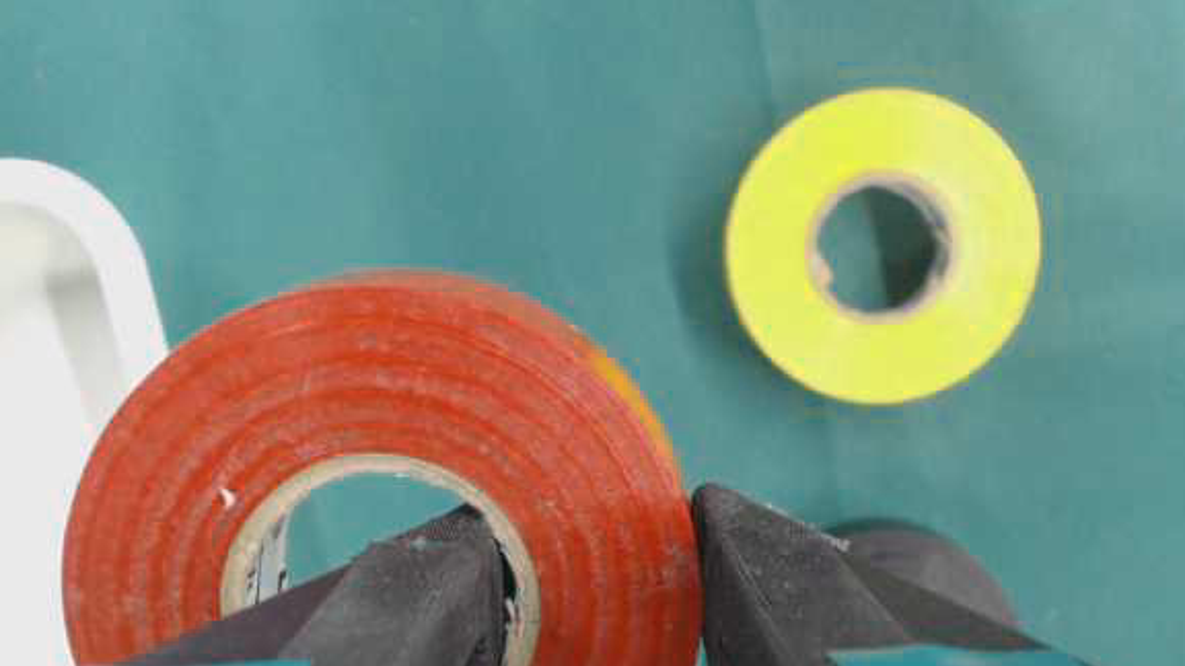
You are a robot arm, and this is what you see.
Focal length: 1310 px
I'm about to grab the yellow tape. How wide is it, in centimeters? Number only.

7

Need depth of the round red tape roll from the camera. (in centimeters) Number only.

13

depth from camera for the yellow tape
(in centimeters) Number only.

31

